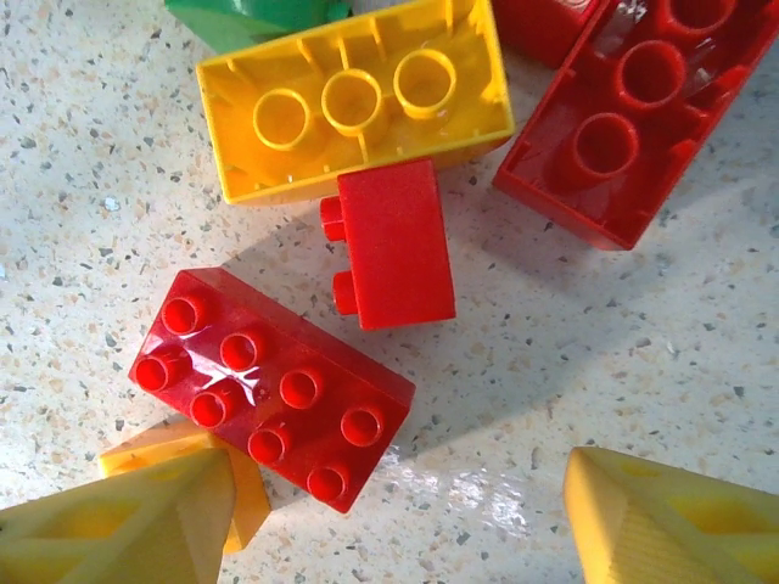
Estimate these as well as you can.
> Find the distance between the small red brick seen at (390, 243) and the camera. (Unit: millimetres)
93
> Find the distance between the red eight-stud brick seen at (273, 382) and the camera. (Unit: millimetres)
111
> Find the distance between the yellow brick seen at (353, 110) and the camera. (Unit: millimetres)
106
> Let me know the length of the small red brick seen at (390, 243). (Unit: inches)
1.2
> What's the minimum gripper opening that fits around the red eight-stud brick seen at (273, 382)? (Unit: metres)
0.034
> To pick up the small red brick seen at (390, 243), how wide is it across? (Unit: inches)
0.8
